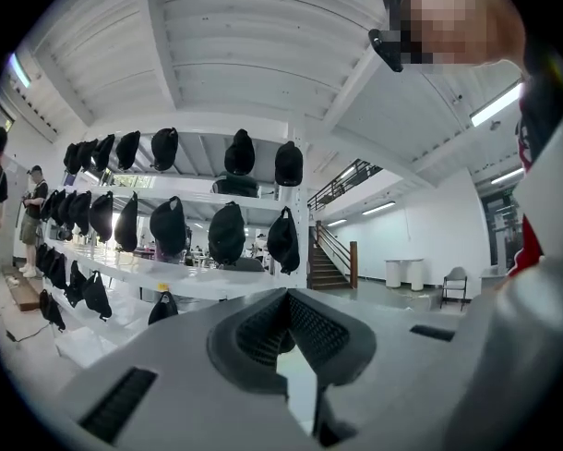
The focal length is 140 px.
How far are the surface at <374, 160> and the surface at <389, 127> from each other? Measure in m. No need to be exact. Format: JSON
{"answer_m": 0.55}
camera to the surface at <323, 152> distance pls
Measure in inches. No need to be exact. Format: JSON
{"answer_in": 158}
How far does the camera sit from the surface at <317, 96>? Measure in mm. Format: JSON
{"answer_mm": 1193}
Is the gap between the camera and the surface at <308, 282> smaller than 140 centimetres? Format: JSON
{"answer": false}
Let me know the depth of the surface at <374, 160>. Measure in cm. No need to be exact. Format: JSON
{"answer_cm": 179}
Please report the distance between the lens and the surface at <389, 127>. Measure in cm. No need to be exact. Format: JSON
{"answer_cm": 138}
